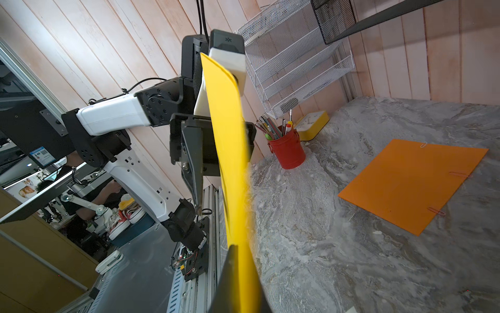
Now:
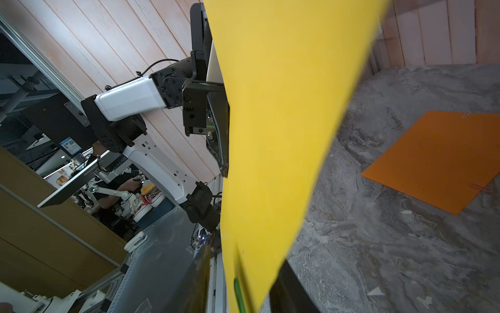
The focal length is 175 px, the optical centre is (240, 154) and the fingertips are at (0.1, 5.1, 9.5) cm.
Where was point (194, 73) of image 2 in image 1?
[180, 97]
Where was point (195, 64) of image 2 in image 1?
[183, 89]
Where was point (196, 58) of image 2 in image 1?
[184, 84]
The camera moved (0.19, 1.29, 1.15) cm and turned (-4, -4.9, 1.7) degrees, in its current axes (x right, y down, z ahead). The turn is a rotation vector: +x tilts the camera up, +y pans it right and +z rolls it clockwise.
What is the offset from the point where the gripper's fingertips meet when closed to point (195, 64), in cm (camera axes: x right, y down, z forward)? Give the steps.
Match in image 1: (183, 89)
Lens distortion: small, but non-square pixels can throw off triangulation
Depth by eye ≈ 25.1 cm
Right of the camera ≈ -6.4 cm
Down from the camera ≈ -12.0 cm
Offset = (right, down, depth) - fingertips = (-6.4, -12.0, 25.1) - (0.1, 5.1, 9.5) = (-6.5, -17.1, 15.6) cm
Is that point where the fingertips would close? no
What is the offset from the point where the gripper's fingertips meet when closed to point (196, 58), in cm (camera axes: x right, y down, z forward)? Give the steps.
Match in image 1: (184, 84)
Lens distortion: small, but non-square pixels can throw off triangulation
Depth by eye ≈ 25.2 cm
Right of the camera ≈ -6.3 cm
Down from the camera ≈ -12.9 cm
Offset = (right, down, depth) - fingertips = (-6.3, -12.9, 25.2) - (0.1, 5.1, 9.5) = (-6.4, -18.0, 15.7) cm
Is that point where the fingertips would close? no
